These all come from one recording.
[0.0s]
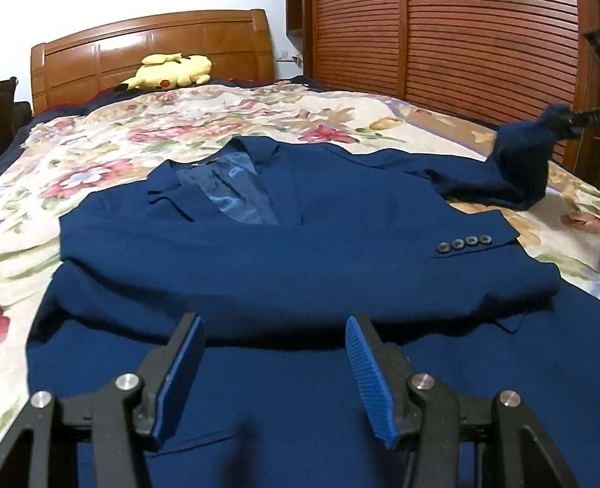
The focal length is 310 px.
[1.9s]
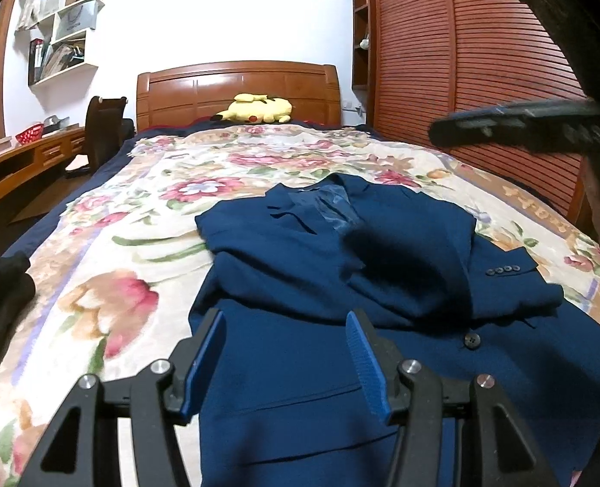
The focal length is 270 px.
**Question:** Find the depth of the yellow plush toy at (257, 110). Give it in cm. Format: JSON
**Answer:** {"value_cm": 146.9}

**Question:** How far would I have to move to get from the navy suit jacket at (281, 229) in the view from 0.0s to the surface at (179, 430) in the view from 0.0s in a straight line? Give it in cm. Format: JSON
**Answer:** {"value_cm": 21.9}

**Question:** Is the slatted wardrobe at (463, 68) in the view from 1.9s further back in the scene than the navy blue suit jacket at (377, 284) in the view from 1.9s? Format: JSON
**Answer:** {"value": true}

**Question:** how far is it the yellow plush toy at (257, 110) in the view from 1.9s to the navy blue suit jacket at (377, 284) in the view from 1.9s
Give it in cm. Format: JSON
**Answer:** {"value_cm": 153.0}

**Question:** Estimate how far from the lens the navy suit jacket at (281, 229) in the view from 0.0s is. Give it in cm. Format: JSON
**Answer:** {"value_cm": 31.8}

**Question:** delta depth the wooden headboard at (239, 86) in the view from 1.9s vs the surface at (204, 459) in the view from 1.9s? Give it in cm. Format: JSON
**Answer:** {"value_cm": 145.1}

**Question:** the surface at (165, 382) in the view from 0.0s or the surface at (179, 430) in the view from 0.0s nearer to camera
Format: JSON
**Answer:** {"value": "surface at (165, 382) in the view from 0.0s"}

